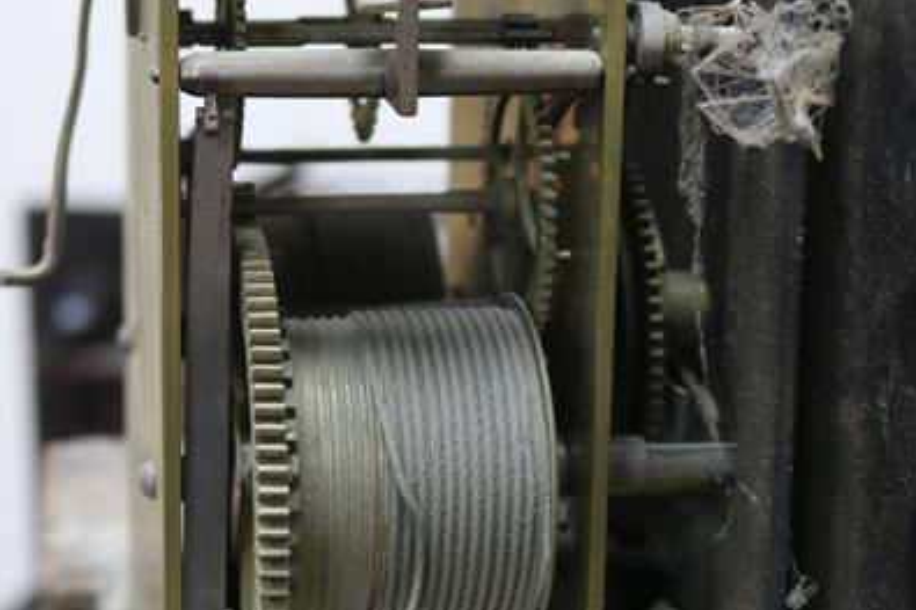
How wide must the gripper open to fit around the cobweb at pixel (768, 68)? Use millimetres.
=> 27 millimetres
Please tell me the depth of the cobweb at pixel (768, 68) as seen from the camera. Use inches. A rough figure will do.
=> 16 inches
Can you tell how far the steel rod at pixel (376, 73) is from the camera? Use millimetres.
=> 399 millimetres
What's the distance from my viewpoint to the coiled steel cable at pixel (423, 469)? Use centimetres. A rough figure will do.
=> 41 centimetres
